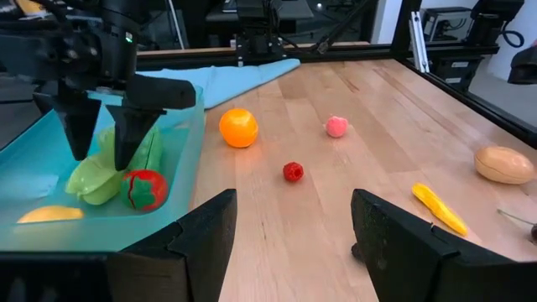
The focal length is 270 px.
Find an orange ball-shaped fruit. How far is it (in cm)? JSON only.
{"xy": [237, 121], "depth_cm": 37.1}
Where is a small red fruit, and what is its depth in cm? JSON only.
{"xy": [294, 170], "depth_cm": 32.4}
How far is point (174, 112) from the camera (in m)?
0.417
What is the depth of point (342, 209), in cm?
29.8
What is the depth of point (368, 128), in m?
0.432
